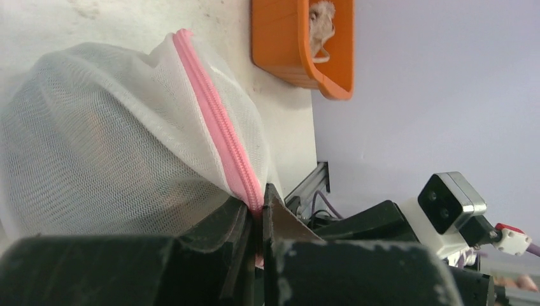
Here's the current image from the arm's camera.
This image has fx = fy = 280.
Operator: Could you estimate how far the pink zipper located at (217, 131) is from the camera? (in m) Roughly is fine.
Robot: 0.10 m.
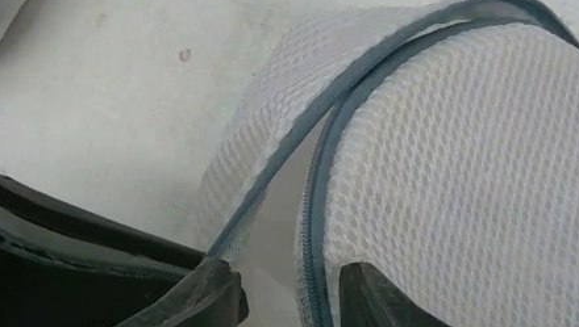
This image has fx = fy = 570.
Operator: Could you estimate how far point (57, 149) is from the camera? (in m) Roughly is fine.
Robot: 0.32 m.
